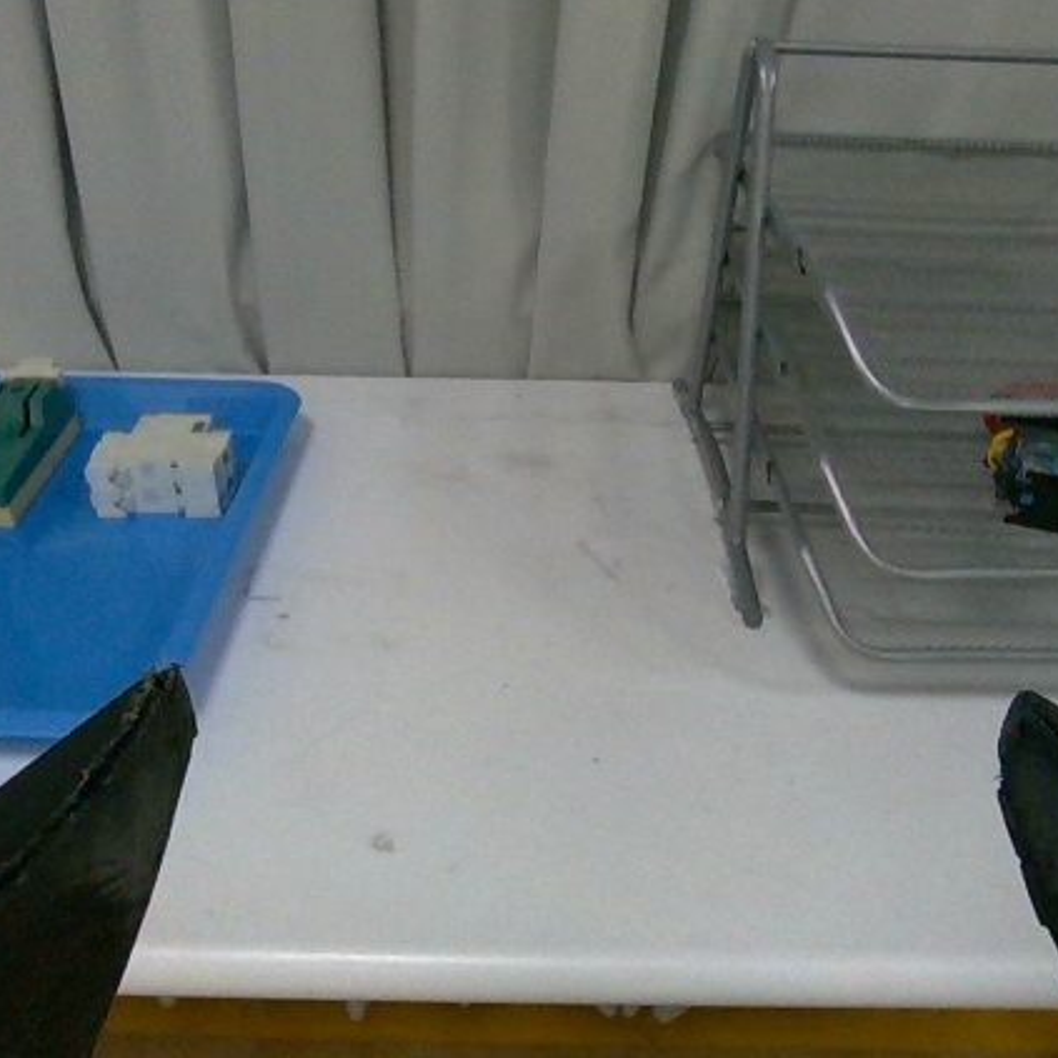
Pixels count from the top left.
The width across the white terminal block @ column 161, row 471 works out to 8 centimetres.
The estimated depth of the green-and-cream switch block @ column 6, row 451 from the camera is 59 centimetres.
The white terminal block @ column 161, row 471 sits 57 centimetres from the camera.
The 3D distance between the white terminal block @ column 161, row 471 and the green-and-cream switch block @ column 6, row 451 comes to 10 centimetres.
